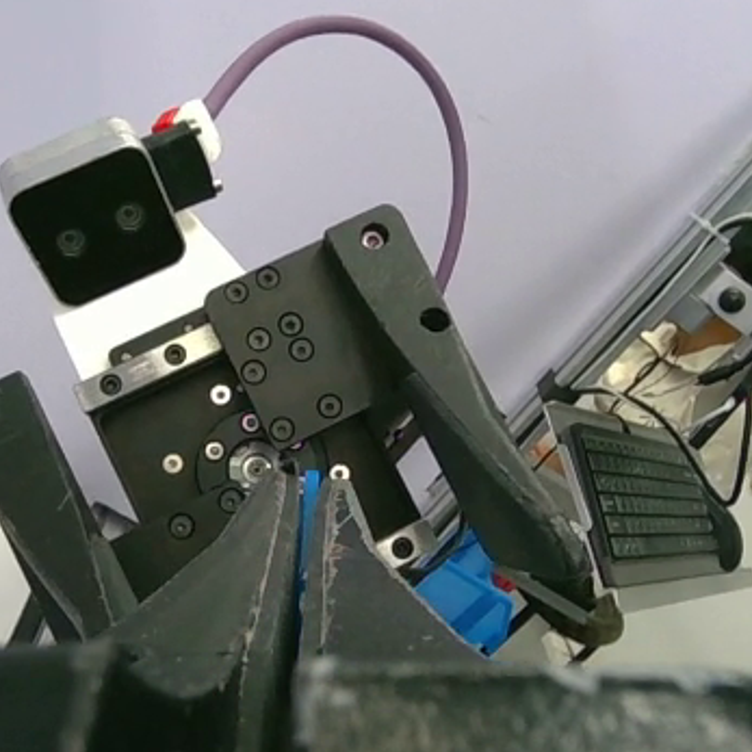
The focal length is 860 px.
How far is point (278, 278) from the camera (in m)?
0.247
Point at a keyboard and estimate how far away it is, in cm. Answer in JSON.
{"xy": [657, 529], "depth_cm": 83.1}
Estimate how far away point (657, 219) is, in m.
0.766
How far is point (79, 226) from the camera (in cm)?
24.6
